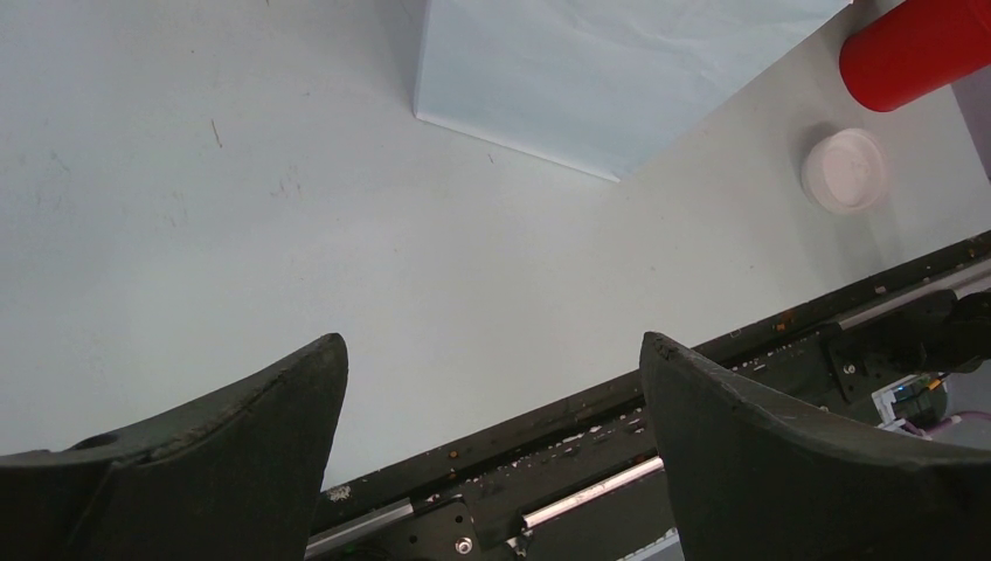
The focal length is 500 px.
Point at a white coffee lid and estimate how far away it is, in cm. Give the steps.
Pixel: (844, 170)
Opposite edges: (806, 193), (884, 154)
Apparent size = √((884 - 806)² + (193 - 154)²) = 87 px
Real size ≈ 10.1 cm
Distance from the camera = focal length × real size / apparent size = 500 × 10.1 / 87 = 58.0 cm
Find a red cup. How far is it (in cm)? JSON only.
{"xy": [923, 46], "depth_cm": 52.2}
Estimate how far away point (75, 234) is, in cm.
39.2
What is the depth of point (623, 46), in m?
0.31
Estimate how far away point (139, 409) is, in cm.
38.6
